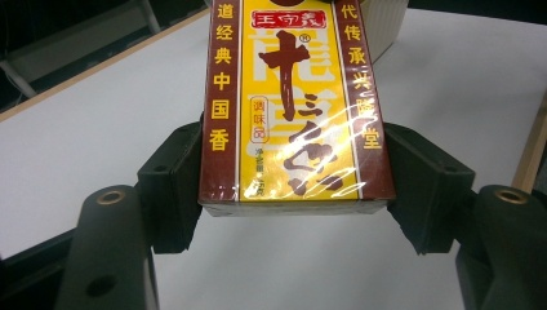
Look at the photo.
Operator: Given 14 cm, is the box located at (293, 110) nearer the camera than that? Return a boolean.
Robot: True
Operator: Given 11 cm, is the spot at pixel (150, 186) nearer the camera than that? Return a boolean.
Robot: True
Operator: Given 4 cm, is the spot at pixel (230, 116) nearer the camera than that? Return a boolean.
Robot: False
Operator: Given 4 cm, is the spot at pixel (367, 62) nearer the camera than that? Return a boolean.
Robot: False
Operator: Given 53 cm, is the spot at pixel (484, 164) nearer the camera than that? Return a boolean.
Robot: True
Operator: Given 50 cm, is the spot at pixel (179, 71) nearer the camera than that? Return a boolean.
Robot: True
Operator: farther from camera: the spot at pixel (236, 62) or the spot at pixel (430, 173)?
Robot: spot at pixel (236, 62)
